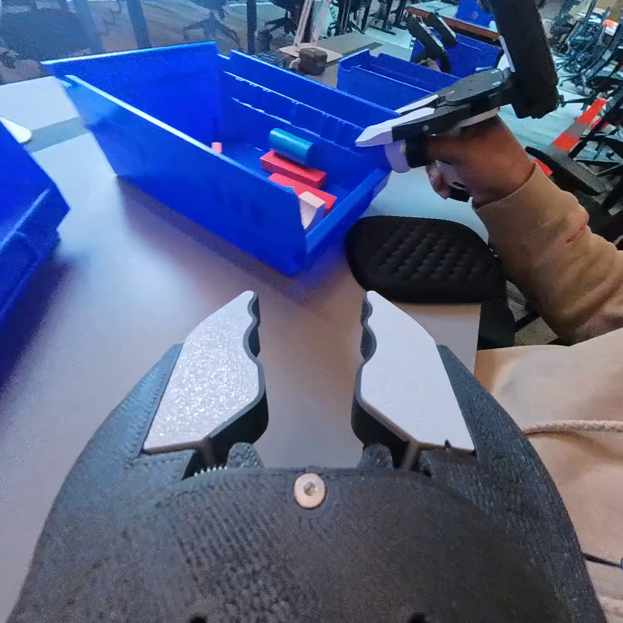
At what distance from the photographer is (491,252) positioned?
1.045 feet

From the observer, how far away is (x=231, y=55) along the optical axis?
35.0 cm

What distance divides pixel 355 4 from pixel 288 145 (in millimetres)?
5624

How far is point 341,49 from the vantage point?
1056 millimetres

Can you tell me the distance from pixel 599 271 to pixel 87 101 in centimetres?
52.7

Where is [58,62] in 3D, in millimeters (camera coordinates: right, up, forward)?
(-231, 227, 238)

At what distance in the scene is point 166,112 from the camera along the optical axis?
340mm

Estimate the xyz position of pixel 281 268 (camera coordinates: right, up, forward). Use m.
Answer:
(-0.030, 0.043, 0.261)

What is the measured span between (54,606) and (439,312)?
296 mm

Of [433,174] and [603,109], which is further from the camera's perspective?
[603,109]

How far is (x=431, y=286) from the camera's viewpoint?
0.885 ft

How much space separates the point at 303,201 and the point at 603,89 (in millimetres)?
5740

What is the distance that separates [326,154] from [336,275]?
0.193 m

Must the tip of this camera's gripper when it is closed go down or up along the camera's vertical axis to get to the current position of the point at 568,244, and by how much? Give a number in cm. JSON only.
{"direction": "up", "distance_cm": 6.2}

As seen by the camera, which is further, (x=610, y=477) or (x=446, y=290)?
(x=446, y=290)

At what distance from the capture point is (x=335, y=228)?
0.257m

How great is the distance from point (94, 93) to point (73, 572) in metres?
0.324

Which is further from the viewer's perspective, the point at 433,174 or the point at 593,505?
the point at 433,174

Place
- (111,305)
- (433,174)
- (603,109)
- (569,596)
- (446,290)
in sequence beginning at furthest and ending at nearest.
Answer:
(603,109), (433,174), (446,290), (111,305), (569,596)

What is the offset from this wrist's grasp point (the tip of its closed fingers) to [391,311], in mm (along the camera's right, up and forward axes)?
(34, -9, -35)

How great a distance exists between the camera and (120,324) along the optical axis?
21.4 centimetres

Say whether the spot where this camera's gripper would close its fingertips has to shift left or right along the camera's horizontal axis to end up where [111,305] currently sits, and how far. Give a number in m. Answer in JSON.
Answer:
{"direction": "left", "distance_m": 0.170}

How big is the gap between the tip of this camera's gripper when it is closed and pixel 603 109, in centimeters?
358.5

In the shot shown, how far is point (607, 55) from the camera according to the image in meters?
3.433

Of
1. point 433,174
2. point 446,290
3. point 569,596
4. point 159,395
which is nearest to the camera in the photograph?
point 569,596

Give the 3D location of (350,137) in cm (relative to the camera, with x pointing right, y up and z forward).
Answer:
(5.0, 22.0, 33.1)

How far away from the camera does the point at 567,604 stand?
0.041 m
